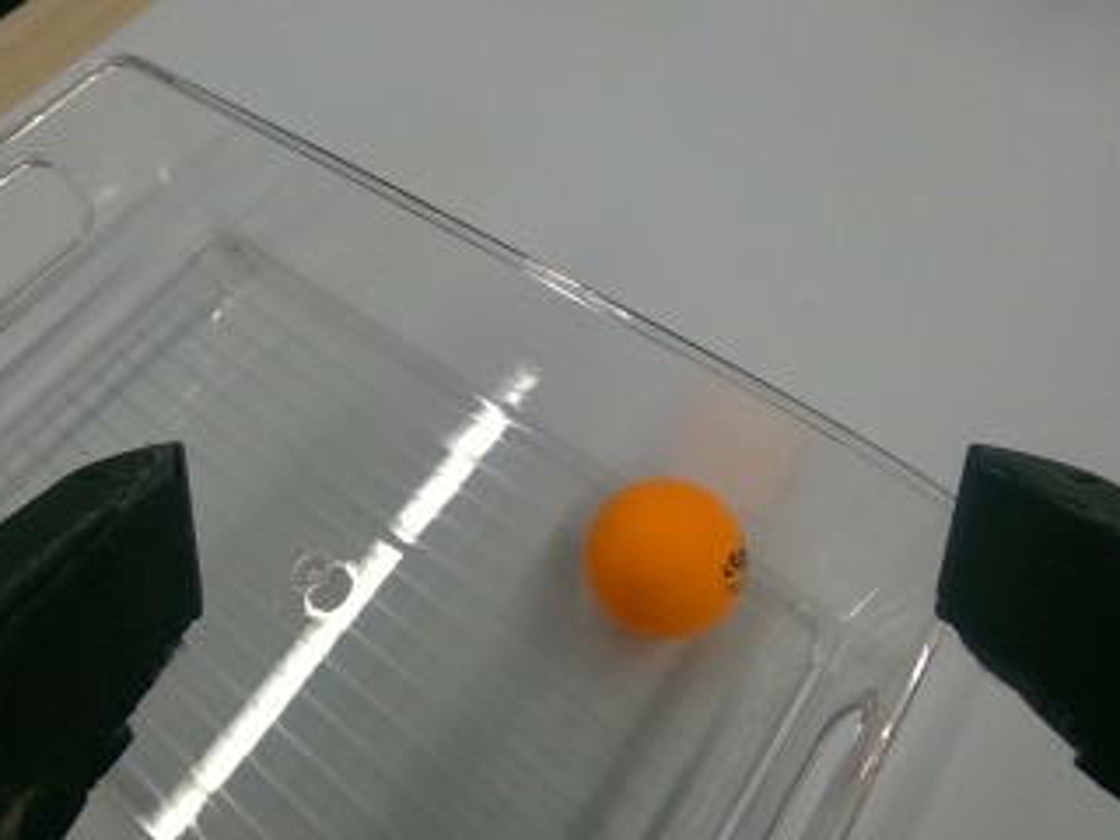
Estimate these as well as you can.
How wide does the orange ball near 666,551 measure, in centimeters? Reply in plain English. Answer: Width-wise, the orange ball near 666,551 comes in at 3.8 centimeters.
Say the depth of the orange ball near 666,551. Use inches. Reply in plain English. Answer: The estimated depth of the orange ball near 666,551 from the camera is 7.1 inches.
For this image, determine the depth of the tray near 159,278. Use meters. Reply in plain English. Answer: The tray near 159,278 has a depth from the camera of 0.285 meters.
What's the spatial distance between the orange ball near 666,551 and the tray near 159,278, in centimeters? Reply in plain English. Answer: Taking depth into account, the orange ball near 666,551 and the tray near 159,278 are 21.5 centimeters apart.
